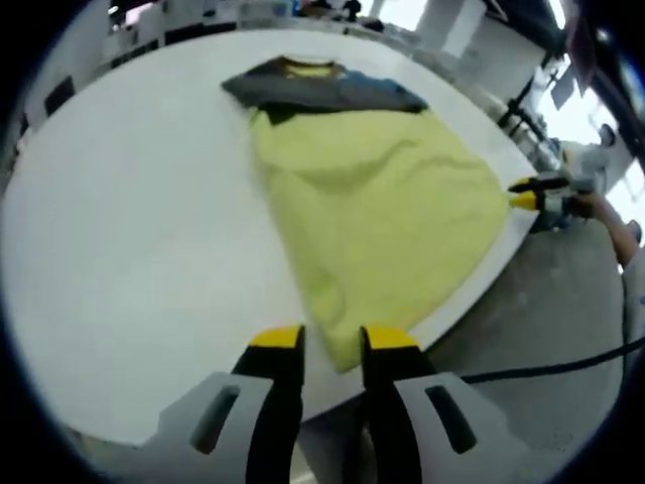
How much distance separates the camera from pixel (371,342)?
0.089 m
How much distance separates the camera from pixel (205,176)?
0.159 m
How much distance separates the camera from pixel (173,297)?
0.110 m
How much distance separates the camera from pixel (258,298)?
0.125 m
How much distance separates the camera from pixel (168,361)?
0.089 m
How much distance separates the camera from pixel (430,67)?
2.296 m
